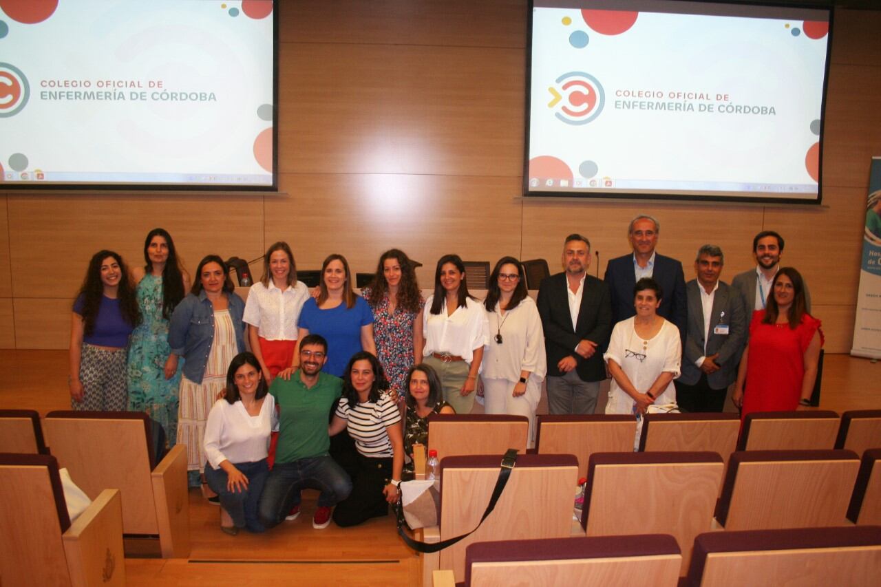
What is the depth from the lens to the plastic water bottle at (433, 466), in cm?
229.5
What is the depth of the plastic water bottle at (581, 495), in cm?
217.6
